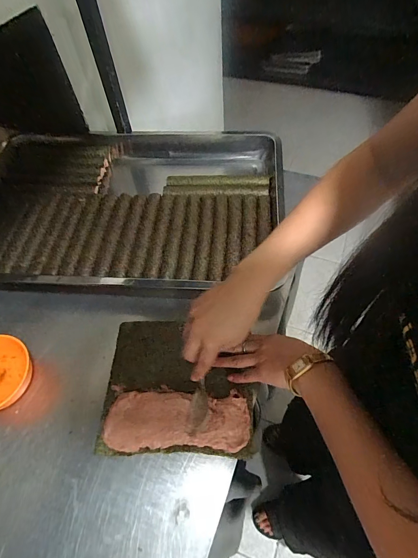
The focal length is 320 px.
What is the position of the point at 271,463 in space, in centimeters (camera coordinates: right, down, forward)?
(21.2, 62.2, 105.8)

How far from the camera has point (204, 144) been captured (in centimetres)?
69.1

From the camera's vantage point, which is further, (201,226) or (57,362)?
(201,226)

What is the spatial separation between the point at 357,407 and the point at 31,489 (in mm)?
388

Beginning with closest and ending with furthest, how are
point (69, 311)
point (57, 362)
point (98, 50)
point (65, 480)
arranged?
point (65, 480) < point (57, 362) < point (69, 311) < point (98, 50)

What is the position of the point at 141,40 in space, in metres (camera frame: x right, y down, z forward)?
(-0.208, -0.744, 1.024)

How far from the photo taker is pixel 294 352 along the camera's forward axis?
370mm

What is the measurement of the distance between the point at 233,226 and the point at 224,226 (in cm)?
1.6

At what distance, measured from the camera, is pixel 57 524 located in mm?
363

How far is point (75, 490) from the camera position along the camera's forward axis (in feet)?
1.25

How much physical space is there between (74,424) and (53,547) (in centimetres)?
12.8

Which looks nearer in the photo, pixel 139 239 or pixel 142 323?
pixel 142 323

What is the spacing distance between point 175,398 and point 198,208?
0.34 meters

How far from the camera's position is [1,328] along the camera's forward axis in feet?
1.65

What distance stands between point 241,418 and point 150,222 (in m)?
0.37

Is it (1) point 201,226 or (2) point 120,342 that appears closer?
(2) point 120,342

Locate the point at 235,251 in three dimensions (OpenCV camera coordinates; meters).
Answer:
(0.044, -0.045, 0.522)

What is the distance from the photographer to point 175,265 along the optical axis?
521 mm

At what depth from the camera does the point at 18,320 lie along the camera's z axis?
0.51 meters

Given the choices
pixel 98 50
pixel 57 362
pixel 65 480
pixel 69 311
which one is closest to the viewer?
pixel 65 480

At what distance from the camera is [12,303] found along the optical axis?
1.743 ft

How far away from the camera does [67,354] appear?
47.8cm

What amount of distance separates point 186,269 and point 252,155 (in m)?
0.33
